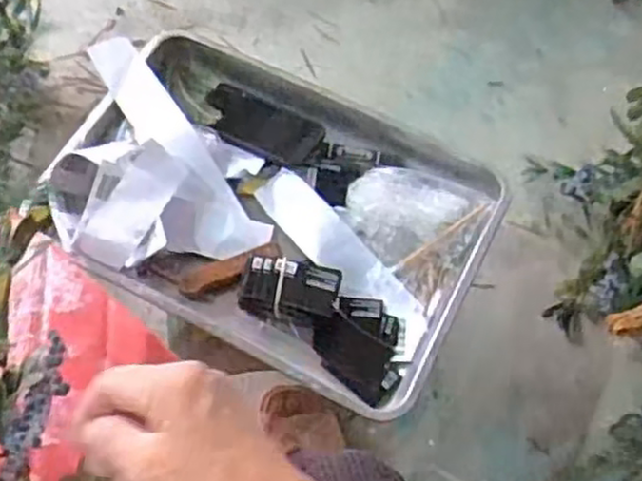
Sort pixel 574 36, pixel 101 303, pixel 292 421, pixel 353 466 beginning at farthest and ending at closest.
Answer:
1. pixel 574 36
2. pixel 292 421
3. pixel 101 303
4. pixel 353 466

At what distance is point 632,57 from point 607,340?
1.999 feet

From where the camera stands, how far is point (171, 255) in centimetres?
87.7

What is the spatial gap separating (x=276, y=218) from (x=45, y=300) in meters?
0.375

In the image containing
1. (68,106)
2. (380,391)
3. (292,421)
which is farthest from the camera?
(68,106)

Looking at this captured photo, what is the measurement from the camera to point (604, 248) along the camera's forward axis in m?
1.091

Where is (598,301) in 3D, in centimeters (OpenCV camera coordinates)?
(40.4, 8.9, 111.2)

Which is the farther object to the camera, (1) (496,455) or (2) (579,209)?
(2) (579,209)

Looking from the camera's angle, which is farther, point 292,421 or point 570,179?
point 570,179

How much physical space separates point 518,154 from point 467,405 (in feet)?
1.355

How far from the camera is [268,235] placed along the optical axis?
2.952 feet

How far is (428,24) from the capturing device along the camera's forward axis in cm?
136.2

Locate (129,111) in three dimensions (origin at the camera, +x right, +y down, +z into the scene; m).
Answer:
(-0.240, -0.162, 0.925)

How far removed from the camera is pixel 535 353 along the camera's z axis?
1091 millimetres

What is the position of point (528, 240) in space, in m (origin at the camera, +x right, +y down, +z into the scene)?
(0.316, -0.001, 1.158)

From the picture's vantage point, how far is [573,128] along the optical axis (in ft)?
4.010

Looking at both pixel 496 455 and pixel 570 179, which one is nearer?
pixel 496 455

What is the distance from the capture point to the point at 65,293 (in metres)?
0.578

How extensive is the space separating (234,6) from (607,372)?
2.895 ft

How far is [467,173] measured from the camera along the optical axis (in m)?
0.944

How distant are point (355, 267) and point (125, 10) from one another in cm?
76.6

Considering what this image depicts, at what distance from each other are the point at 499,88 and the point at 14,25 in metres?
0.814

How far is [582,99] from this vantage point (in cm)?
126.2
